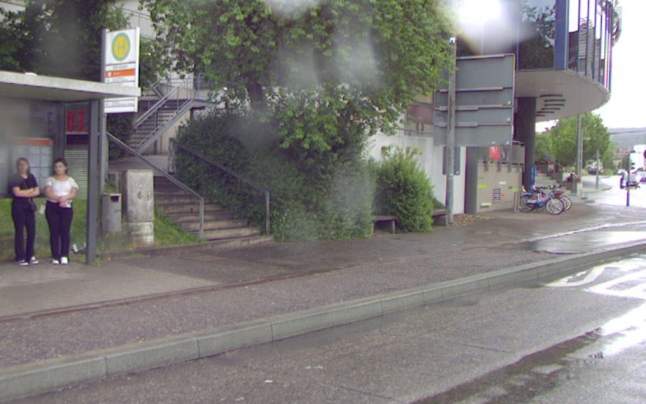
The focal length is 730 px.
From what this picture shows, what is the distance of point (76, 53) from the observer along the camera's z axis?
1943cm

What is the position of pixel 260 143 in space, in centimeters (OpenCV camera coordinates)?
(-140, -125, 1619)

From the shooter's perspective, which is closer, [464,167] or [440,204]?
[440,204]

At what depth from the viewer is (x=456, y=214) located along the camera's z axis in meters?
24.3

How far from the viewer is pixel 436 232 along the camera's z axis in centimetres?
1972

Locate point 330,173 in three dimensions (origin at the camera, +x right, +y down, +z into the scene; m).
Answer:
(0.13, -0.59, 16.22)

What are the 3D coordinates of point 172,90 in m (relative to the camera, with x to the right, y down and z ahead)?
(-5.60, -4.00, 26.60)

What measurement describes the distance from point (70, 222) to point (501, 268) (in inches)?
278

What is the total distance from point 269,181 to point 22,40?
8925 mm

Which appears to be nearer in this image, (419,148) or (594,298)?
(594,298)

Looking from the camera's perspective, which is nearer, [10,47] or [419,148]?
[10,47]

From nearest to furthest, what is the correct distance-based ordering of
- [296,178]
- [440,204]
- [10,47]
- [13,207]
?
[13,207]
[296,178]
[10,47]
[440,204]

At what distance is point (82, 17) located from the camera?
19200 mm

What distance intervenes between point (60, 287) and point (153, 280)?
1288mm

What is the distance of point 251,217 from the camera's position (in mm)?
15559

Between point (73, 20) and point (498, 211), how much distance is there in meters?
17.2

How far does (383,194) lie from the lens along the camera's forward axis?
20.6 m

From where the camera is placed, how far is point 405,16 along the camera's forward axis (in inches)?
555

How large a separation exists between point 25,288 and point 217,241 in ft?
17.8

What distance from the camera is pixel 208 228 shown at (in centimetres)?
1393

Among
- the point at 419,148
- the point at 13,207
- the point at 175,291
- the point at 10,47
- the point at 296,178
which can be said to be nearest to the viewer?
the point at 175,291

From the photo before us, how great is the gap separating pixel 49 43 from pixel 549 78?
19536 millimetres

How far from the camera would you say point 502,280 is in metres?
11.5
